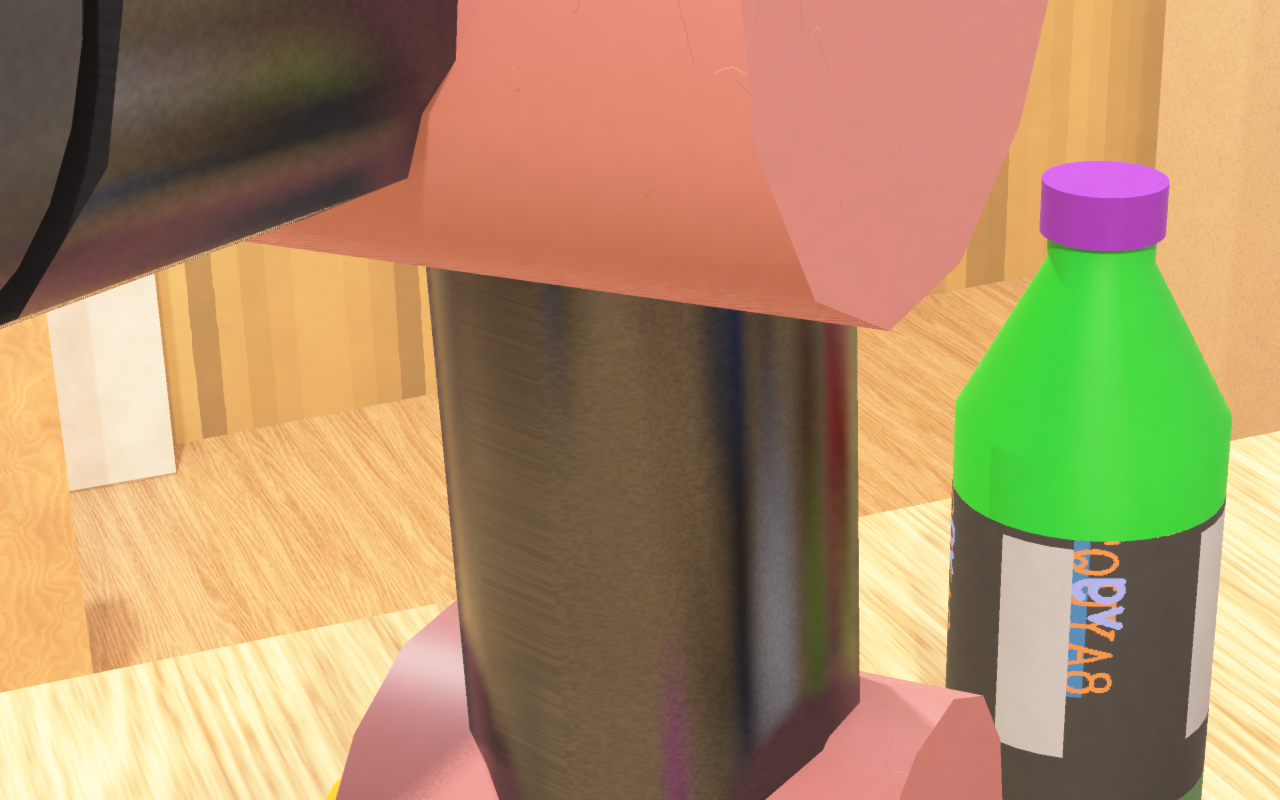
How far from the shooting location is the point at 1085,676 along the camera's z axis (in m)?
0.565

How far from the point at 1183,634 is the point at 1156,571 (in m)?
0.022

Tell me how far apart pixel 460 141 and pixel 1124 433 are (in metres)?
0.394

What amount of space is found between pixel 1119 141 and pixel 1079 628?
113.53 inches

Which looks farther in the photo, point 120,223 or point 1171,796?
point 1171,796

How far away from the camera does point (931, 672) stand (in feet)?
2.401

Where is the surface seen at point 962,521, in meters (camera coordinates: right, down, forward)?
(0.080, 0.030, 0.575)

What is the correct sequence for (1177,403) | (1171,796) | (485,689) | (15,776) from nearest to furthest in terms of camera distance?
(485,689), (1177,403), (1171,796), (15,776)

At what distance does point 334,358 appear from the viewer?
2.918 m

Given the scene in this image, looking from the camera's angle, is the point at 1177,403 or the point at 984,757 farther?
the point at 1177,403

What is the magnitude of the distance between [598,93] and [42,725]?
593 mm

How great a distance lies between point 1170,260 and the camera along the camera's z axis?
9.054 ft

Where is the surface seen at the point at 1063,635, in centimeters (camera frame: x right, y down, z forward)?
(10.3, 5.7, 56.2)

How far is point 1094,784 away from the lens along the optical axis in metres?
0.576

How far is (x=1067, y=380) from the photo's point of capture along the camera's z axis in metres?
0.547

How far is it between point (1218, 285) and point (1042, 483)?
2209 mm

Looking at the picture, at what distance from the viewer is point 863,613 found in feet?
2.525

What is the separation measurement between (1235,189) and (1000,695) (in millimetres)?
2143

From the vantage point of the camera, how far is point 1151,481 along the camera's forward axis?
0.545m

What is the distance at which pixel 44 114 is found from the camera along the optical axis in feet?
0.438

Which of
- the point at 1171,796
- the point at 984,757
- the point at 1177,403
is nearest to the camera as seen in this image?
the point at 984,757

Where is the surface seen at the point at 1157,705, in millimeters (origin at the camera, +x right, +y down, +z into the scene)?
(128, 75, 571)
